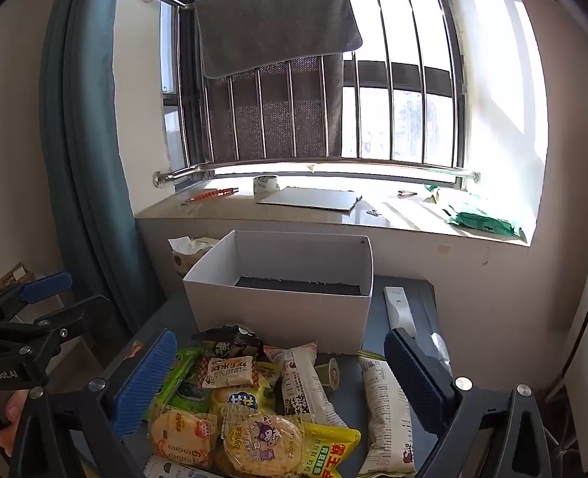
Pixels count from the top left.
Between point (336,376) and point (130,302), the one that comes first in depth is point (336,376).
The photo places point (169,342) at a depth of 9.3 cm.
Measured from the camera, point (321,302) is 33.4 cm away.
